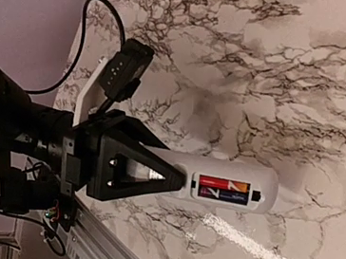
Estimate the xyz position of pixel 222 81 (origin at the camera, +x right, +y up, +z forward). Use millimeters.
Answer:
(61, 59, 403)

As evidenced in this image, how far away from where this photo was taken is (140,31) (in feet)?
1.789

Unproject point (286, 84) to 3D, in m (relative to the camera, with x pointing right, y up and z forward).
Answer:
(0.123, 0.050, 0.339)

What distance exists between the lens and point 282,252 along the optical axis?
1.018 ft

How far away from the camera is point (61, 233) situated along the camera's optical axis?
2.097 feet

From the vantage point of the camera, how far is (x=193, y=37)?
0.450 meters

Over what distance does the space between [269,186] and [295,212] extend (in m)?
0.059

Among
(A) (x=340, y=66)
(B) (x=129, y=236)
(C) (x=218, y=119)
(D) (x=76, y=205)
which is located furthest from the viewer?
(D) (x=76, y=205)

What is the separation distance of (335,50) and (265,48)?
8.6cm

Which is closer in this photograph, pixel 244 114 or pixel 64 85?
pixel 244 114

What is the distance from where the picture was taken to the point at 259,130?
1.161 ft

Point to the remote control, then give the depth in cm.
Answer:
(256, 186), 27.7 cm

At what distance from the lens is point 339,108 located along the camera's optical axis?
29.1 centimetres

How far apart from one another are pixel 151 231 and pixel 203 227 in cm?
9.6

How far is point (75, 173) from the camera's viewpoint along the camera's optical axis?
27.4cm

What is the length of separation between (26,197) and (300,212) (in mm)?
507

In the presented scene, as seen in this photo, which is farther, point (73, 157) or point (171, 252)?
point (171, 252)

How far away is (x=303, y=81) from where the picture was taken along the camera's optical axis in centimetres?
32.4
